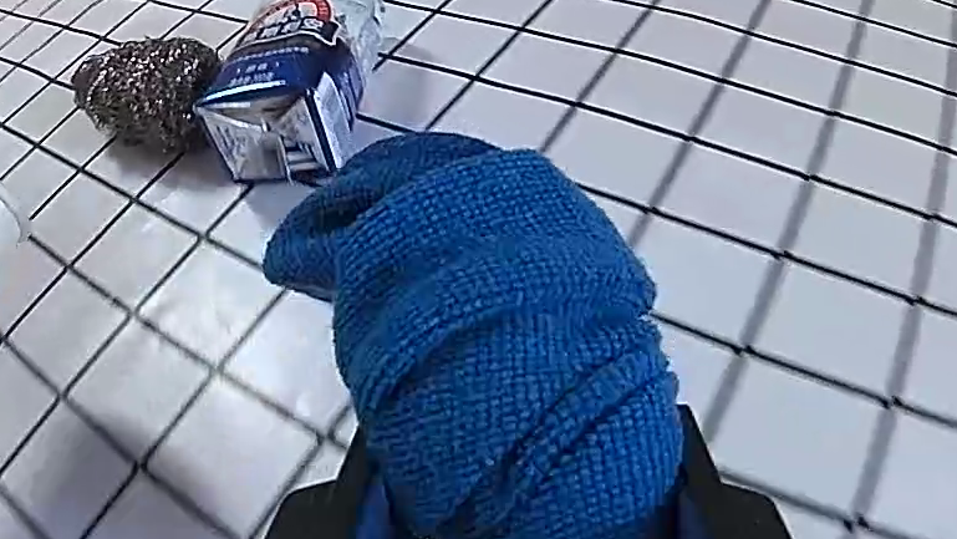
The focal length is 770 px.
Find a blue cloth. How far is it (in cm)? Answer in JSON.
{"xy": [498, 345], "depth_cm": 9.6}
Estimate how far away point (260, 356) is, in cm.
22.0
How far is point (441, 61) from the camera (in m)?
0.315
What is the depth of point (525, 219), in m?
0.109
